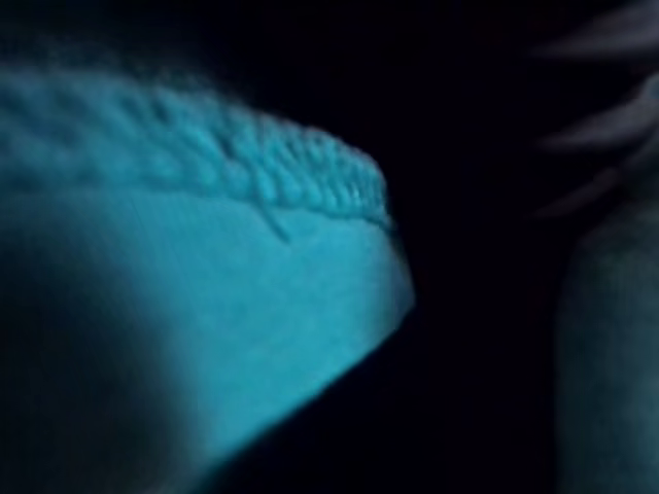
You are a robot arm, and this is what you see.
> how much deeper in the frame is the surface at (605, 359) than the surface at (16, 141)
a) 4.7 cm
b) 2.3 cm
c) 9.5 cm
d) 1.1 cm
a
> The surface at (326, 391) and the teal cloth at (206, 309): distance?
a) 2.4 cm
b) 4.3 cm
b
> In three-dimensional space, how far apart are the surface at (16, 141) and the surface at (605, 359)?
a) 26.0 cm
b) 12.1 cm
b
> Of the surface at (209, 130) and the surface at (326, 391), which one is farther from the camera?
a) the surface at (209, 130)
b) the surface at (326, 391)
b
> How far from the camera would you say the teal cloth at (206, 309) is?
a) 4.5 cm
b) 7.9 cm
b
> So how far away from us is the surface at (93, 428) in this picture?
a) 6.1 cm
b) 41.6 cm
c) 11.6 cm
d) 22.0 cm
a
